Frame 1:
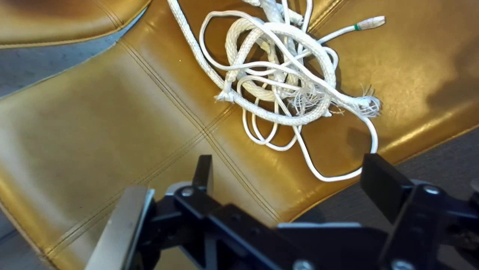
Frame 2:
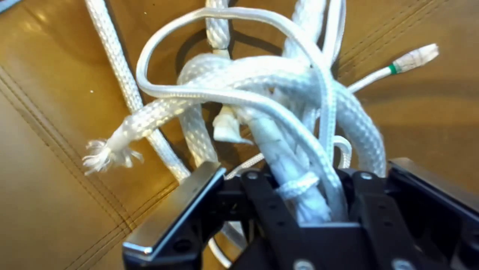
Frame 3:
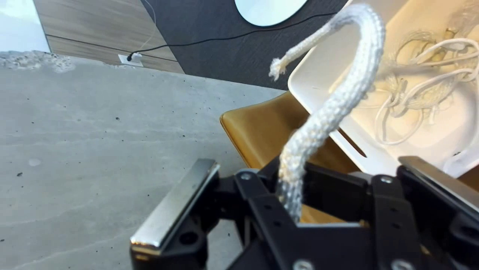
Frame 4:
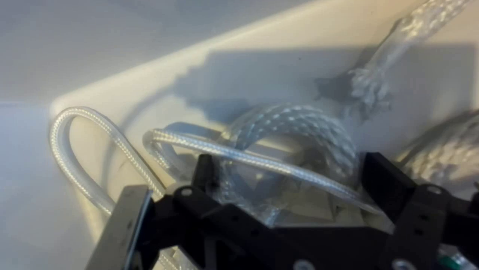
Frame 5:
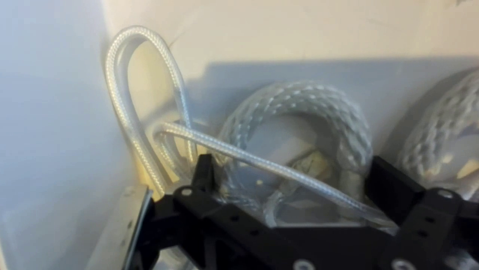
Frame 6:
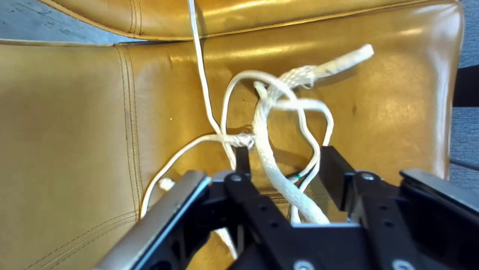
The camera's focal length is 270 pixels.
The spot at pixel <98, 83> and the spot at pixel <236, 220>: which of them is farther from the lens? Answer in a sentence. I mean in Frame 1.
The more distant is the spot at pixel <98, 83>.
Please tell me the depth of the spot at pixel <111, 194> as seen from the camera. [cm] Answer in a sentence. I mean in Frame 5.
I'd estimate 16.1 cm.
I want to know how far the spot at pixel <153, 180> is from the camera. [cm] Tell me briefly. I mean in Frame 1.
Roughly 39.6 cm.
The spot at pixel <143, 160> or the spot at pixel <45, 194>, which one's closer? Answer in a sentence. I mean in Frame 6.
That would be the spot at pixel <45, 194>.
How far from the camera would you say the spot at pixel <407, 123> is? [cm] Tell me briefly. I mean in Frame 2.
Estimated at 22.0 cm.
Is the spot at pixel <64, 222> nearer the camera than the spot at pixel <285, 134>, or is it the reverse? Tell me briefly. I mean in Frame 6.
The spot at pixel <64, 222>, by the look of it.
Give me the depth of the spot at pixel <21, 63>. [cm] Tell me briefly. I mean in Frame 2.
23.3 cm from the camera.
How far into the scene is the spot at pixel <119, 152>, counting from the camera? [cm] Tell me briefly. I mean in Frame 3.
Maybe 50.7 cm.
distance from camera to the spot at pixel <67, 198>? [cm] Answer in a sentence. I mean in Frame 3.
I'd say 40.5 cm.
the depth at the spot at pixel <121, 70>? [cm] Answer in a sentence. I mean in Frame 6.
The camera is 31.1 cm from the spot at pixel <121, 70>.
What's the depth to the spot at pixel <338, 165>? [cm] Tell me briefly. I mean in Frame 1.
Somewhere near 41.5 cm.
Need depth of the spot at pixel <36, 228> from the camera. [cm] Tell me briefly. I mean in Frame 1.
Somewhere near 29.5 cm.
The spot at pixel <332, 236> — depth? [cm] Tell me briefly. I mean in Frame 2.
Close to 9.1 cm.
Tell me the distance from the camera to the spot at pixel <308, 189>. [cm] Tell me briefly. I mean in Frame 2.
Around 13.2 cm.
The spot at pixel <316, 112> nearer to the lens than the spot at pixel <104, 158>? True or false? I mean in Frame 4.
true
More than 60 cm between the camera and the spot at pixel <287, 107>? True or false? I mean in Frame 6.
false
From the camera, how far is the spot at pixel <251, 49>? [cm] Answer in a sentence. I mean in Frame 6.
The camera is 33.7 cm from the spot at pixel <251, 49>.
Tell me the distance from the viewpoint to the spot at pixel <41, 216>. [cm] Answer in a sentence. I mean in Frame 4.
That's 16.6 cm.
